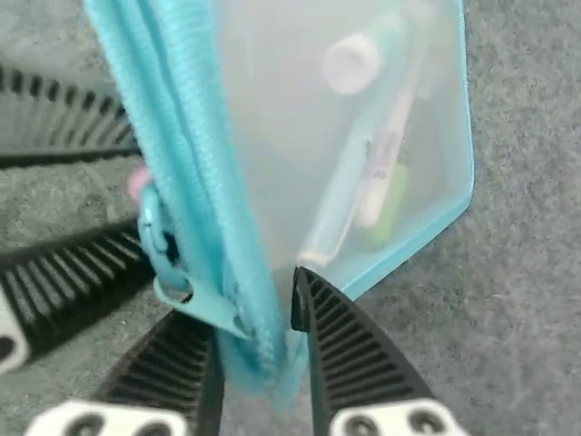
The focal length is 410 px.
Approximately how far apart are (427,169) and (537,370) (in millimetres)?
138

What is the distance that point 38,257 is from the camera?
0.099 m

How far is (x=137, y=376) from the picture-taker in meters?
0.085

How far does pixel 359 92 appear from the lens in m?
0.217

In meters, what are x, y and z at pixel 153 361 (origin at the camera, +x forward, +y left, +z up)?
(0.090, 0.032, -0.031)

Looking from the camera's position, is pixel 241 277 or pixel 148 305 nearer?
pixel 241 277

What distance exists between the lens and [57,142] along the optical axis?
0.105m

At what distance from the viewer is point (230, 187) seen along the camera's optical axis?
0.098m

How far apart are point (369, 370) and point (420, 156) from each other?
16.2cm

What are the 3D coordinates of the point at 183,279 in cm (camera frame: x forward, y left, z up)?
(9.9, 2.8, -1.5)

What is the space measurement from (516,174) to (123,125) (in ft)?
0.734

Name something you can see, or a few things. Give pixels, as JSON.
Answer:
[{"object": "translucent teal-trimmed pouch", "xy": [300, 110]}]

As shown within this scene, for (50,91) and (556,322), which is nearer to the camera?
(50,91)

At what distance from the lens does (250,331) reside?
109 millimetres

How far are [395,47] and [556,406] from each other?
0.757 ft

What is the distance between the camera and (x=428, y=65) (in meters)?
0.233

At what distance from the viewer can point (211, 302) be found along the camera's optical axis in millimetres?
101
